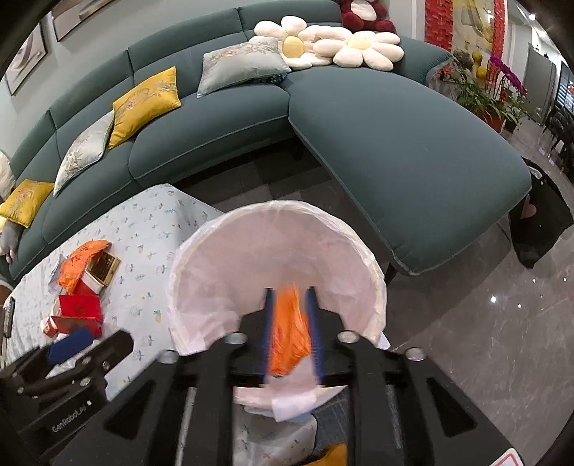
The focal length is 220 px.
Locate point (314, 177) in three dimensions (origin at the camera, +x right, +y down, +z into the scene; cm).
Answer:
(12.0, -29.7, 100.2)

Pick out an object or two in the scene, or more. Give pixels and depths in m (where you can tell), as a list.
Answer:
- black bag (541, 219)
- teal sofa (394, 143): 0.462 m

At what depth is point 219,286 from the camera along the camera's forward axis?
0.335 meters

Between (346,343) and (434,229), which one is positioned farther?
(434,229)

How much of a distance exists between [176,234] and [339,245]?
256mm

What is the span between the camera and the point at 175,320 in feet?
0.699

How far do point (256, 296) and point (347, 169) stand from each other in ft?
1.194

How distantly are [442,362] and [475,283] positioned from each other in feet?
1.140

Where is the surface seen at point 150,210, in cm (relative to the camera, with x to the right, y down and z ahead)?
(-27.3, -6.1, 37.5)

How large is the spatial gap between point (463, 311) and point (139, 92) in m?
1.708

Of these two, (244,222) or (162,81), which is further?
(162,81)

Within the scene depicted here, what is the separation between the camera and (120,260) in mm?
316

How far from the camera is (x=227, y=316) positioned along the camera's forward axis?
0.339 meters

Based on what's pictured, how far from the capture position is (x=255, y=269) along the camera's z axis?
0.382 meters

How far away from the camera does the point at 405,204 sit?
0.401 m

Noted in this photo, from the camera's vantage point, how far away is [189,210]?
1.333ft

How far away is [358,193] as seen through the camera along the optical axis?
491 mm

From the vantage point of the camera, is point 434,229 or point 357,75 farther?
point 357,75
